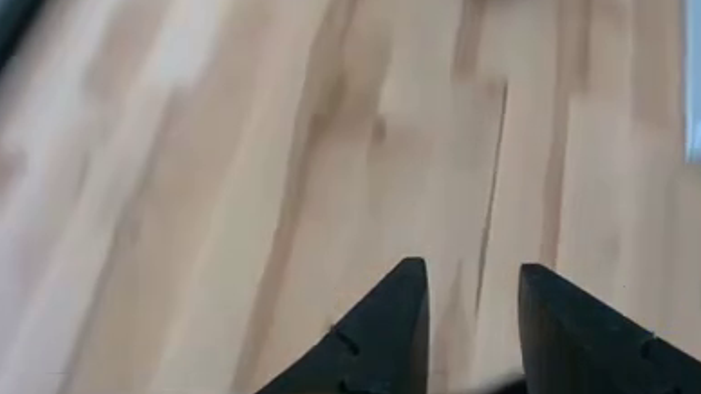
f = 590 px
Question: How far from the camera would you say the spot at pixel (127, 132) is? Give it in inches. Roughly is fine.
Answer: about 17in

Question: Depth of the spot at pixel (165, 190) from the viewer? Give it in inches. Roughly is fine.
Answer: about 16in

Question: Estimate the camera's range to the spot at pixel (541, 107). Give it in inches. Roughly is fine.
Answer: about 16in

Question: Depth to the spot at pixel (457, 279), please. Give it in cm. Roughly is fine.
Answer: about 35cm

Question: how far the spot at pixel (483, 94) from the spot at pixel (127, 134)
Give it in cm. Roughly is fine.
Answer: about 25cm

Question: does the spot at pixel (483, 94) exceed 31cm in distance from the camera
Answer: yes

